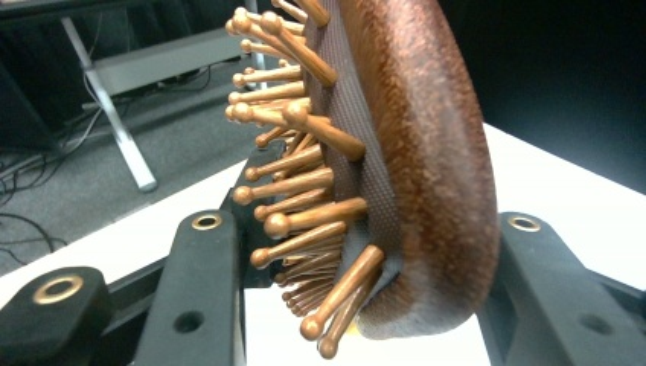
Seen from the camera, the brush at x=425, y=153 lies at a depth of 5.6 cm.
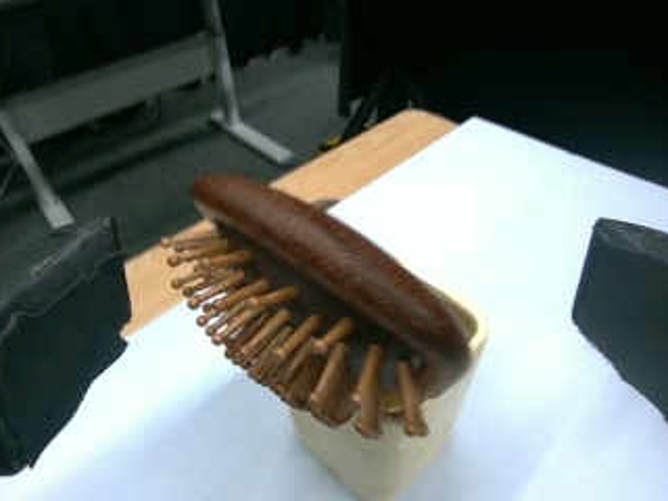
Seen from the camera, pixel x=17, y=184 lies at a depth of 161.3 cm.
